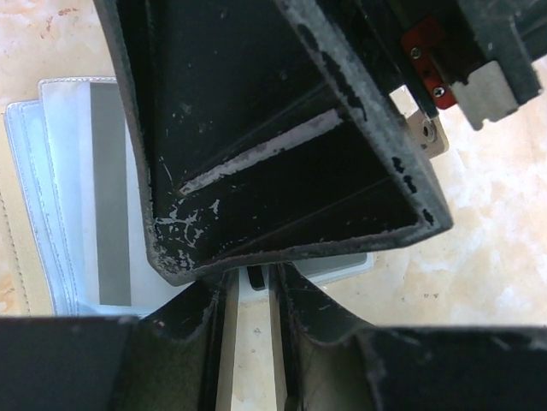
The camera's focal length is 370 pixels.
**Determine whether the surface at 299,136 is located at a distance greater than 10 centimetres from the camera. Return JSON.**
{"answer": false}

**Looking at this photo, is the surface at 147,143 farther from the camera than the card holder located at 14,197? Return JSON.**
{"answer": false}

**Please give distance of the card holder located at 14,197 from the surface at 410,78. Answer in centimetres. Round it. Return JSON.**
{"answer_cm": 15}

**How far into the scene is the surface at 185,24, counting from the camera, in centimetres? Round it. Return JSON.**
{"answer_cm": 6}

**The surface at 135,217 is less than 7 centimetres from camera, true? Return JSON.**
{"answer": false}

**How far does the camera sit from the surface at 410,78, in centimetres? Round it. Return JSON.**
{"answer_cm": 8}

